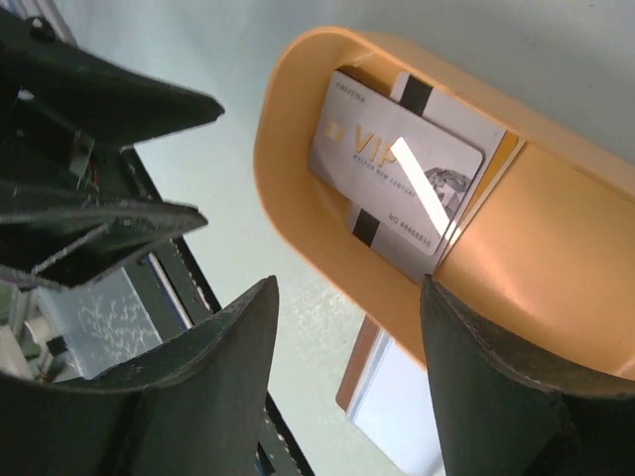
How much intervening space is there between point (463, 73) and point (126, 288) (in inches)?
17.22

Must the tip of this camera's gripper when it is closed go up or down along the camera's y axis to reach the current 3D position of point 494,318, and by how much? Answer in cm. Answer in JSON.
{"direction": "down", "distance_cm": 2.0}

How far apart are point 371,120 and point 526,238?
8.6 cm

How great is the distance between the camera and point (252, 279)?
32.1 centimetres

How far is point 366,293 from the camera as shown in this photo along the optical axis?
0.20m

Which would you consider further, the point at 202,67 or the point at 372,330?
the point at 202,67

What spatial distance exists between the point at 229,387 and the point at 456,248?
132mm

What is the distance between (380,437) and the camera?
258 mm

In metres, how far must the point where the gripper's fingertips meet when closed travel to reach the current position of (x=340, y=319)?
0.12

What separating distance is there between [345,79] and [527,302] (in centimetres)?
13.1

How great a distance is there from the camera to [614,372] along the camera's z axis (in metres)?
0.16

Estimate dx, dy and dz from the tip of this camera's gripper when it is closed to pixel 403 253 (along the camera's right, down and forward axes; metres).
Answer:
(0.031, -0.009, 0.058)

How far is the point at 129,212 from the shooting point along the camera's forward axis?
18.2 centimetres

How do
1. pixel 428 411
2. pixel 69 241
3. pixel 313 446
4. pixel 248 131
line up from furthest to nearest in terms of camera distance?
1. pixel 313 446
2. pixel 248 131
3. pixel 428 411
4. pixel 69 241

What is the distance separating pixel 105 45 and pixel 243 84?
0.18m

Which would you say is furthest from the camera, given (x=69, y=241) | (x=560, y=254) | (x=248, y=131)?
(x=248, y=131)

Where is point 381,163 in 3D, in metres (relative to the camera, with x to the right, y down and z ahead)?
(0.031, -0.035, 0.200)

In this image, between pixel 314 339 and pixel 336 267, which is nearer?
pixel 336 267

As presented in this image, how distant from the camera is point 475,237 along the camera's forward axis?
0.18m

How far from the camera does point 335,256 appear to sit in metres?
0.21

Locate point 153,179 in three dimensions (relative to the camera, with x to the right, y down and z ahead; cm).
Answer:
(-14.2, -5.1, 38.4)

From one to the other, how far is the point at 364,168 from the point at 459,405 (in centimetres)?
13.4

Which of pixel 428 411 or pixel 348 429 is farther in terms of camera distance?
pixel 348 429

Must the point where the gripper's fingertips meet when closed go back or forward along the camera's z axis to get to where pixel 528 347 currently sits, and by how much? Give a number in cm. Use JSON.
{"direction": "back", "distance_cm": 6.4}

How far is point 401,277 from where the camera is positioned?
212 millimetres

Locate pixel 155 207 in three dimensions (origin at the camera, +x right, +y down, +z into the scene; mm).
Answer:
(-67, -13, 184)

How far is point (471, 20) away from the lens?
0.535 ft
